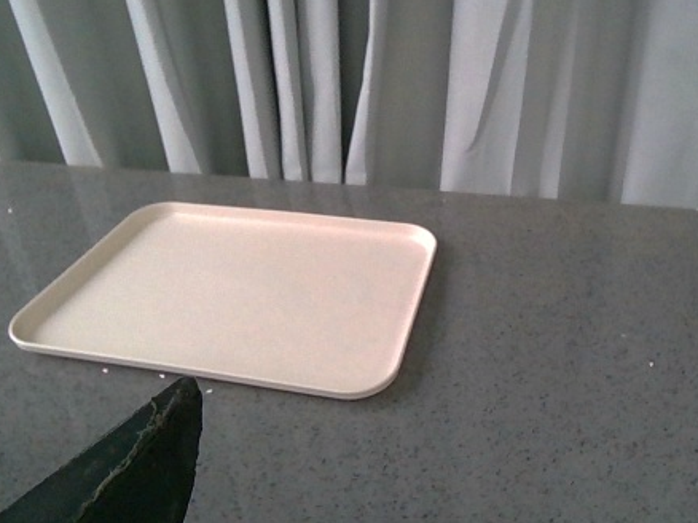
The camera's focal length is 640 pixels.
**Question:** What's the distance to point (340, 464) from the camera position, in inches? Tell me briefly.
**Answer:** From the lens, point (340, 464) is about 15.3 in away.

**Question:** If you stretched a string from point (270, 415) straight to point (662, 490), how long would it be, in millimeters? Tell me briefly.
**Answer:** Going straight from point (270, 415) to point (662, 490) covers 247 mm.

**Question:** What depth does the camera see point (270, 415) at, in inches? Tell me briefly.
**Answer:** From the viewpoint of this photo, point (270, 415) is 16.8 in away.

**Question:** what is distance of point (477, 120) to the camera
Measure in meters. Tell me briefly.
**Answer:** Measured from the camera, point (477, 120) is 0.613 m away.

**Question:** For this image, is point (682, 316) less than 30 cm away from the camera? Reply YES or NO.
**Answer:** NO

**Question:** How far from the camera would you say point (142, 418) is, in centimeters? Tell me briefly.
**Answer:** The distance from the camera to point (142, 418) is 8.9 cm.

